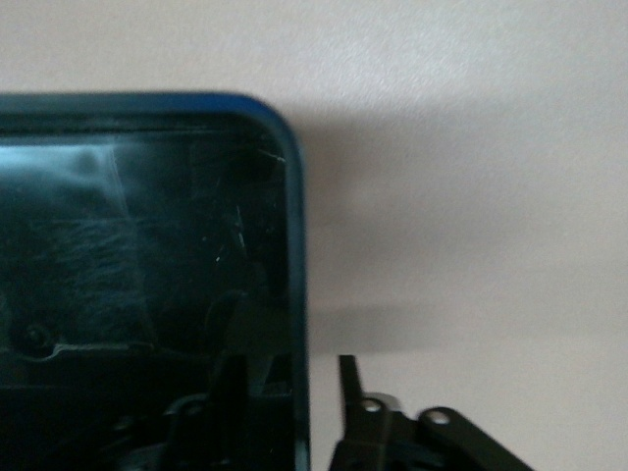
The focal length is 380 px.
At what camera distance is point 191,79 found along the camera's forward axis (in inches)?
6.64

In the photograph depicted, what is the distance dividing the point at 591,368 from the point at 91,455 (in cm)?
23.3

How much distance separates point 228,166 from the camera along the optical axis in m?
0.179

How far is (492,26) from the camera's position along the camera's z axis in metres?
0.156

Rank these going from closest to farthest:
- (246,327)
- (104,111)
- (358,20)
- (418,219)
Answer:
(104,111), (358,20), (418,219), (246,327)

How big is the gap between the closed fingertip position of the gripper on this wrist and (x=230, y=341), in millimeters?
56

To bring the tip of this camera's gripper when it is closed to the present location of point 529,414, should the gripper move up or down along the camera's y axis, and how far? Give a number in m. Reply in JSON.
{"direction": "down", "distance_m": 0.042}

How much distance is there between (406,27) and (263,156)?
0.082 m

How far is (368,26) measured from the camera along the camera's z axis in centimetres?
15.8

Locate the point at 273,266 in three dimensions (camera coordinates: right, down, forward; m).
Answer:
(-0.022, 0.015, 0.192)

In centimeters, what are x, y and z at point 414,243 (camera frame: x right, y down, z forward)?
(4.8, 0.3, 18.7)

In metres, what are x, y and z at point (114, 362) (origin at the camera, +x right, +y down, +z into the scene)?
(-0.114, 0.071, 0.212)

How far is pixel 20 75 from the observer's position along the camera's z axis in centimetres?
17.1

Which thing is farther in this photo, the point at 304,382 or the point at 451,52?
the point at 451,52

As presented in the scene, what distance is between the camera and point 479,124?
16.8 centimetres

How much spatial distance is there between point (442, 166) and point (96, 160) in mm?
164

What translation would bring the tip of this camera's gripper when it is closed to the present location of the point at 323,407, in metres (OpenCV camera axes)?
(0.015, 0.040, 0.056)

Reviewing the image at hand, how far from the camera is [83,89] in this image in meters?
0.173

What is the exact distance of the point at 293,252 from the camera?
0.088 meters

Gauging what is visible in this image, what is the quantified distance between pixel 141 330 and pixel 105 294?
0.027 m

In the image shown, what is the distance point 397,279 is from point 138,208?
0.441ft

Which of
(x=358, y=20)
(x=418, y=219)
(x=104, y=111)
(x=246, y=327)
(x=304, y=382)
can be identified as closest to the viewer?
(x=104, y=111)

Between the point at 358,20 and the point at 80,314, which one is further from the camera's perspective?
the point at 80,314

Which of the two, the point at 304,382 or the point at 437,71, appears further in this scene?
the point at 437,71

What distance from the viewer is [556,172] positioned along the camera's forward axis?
0.567 feet

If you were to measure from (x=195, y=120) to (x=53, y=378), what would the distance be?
20.1 cm

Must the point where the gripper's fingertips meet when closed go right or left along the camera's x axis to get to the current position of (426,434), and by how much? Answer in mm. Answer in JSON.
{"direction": "right", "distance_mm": 41}
